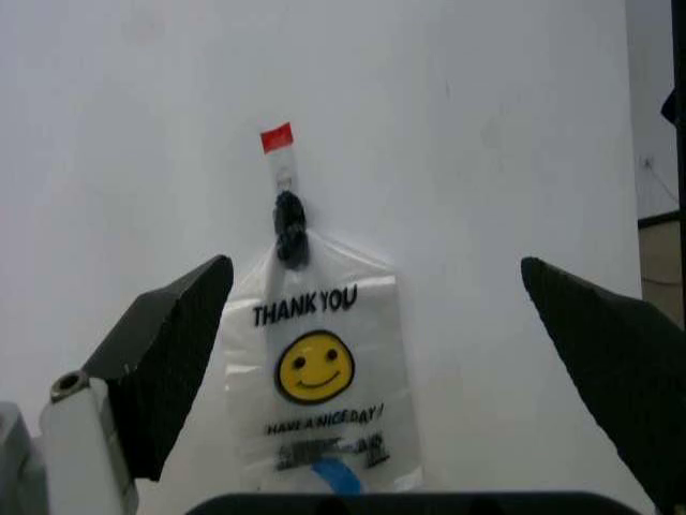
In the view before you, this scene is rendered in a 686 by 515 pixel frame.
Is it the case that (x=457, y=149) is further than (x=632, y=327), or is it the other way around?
(x=457, y=149)

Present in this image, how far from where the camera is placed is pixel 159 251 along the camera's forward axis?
59.4 centimetres

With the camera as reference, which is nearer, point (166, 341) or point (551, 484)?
point (166, 341)

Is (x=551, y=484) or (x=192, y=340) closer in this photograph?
(x=192, y=340)

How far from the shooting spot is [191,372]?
0.094m

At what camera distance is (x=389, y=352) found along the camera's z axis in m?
0.557

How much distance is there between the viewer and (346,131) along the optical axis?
53.7 cm

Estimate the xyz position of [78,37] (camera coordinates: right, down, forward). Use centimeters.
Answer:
(-42.6, -27.4, 56.1)

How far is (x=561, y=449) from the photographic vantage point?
560 mm

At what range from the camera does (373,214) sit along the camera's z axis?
54.8cm

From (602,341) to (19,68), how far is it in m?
0.822

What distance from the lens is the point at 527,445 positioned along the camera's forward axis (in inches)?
22.24

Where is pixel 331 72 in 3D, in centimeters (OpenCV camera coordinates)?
(-1.1, -21.6, 52.9)

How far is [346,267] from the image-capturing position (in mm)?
547

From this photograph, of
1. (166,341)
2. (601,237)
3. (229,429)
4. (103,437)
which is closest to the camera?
(103,437)

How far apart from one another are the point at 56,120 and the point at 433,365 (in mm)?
707

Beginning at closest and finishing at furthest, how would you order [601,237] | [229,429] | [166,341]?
[166,341] → [601,237] → [229,429]

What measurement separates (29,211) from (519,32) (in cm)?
84.3

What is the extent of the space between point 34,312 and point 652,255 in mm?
2562

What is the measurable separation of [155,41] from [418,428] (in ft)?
2.091

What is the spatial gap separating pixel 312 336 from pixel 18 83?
0.593m

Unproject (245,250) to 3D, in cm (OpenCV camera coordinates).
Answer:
(-15.4, -1.3, 57.6)

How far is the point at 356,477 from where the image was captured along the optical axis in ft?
1.889
